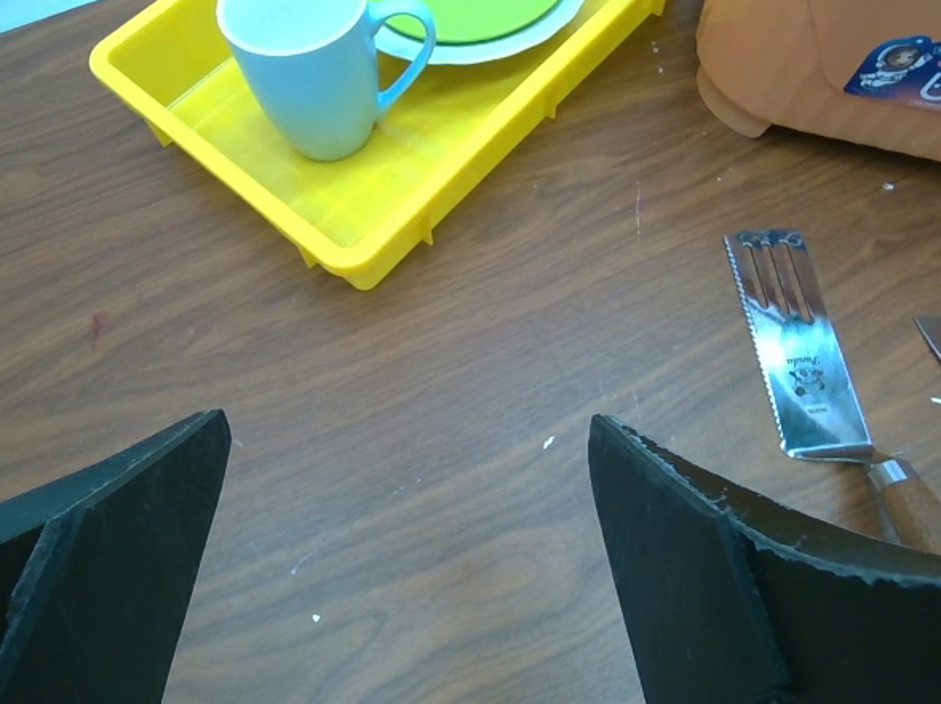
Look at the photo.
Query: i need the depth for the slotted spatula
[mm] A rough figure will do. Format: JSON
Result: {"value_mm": 338}
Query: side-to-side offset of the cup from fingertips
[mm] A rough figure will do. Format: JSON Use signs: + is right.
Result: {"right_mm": -71}
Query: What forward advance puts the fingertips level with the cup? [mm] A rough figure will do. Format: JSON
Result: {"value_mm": 290}
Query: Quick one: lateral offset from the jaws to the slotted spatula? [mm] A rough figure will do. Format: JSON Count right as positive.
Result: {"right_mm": 215}
